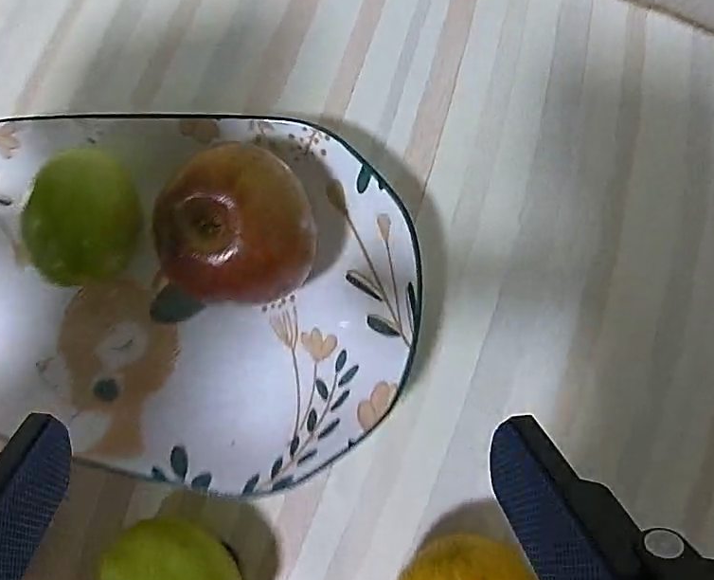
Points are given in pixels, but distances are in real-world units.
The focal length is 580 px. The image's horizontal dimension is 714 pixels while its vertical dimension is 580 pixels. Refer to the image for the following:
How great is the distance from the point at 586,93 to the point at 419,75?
85mm

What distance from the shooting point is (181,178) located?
20.2cm

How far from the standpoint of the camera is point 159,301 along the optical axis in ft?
0.832

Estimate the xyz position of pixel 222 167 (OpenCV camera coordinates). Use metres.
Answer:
(-0.047, -0.043, 0.201)

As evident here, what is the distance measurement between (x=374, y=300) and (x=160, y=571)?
0.137m

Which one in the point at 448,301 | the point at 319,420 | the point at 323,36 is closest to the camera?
the point at 319,420

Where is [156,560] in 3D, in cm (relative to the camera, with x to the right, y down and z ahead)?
(-7.3, 10.5, 19.8)

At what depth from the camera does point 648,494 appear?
0.232 metres

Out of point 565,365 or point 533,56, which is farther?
point 533,56

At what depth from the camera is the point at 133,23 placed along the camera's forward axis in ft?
0.947

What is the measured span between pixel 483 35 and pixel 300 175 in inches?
4.79

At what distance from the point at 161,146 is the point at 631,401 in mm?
242

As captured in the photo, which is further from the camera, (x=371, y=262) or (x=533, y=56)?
(x=533, y=56)

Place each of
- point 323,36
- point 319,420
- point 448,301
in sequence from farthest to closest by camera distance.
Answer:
1. point 323,36
2. point 448,301
3. point 319,420

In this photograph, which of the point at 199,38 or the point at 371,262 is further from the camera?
the point at 199,38

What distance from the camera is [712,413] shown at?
0.235 m

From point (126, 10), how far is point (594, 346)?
30.3 cm

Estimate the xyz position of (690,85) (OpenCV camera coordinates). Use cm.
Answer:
(18.1, -10.3, 26.1)

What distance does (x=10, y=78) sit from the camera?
0.290 meters

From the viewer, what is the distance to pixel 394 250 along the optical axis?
0.233 m

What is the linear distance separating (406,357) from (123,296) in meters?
0.132

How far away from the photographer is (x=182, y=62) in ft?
0.924

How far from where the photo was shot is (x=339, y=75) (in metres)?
0.273
